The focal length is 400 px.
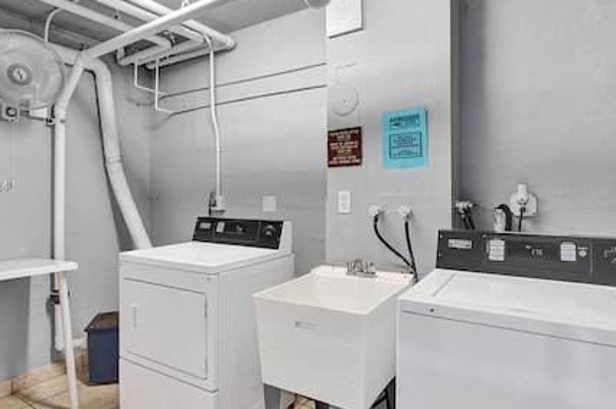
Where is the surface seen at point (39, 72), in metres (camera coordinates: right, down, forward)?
(-1.61, -0.79, 2.25)

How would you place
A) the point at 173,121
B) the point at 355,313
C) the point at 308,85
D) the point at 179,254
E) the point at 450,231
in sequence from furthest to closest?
1. the point at 173,121
2. the point at 308,85
3. the point at 179,254
4. the point at 450,231
5. the point at 355,313

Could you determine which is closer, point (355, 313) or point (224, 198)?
point (355, 313)

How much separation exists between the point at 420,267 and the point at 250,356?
3.17 ft

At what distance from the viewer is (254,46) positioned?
2815 millimetres

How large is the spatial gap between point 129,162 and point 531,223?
297cm

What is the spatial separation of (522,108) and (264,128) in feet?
5.20

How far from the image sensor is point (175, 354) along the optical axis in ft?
6.30

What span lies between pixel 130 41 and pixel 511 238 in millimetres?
2306

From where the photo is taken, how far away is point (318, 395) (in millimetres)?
1484

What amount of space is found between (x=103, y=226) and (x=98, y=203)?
0.19 m

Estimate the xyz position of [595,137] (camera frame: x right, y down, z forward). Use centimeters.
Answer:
(123, -29, 178)

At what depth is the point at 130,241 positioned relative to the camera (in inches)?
130

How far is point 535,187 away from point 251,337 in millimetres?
1543

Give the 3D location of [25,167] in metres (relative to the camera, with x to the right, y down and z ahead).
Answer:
(-1.93, -0.25, 2.59)

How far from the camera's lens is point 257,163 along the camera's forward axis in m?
2.84

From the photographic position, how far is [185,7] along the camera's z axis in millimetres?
1989

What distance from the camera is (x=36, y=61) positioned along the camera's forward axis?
223cm

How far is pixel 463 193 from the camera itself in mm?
2055

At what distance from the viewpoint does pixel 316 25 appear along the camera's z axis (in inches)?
100

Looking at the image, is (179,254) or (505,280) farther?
(179,254)

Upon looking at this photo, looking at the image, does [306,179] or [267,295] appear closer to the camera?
[267,295]

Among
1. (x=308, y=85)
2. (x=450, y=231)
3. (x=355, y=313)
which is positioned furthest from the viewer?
(x=308, y=85)
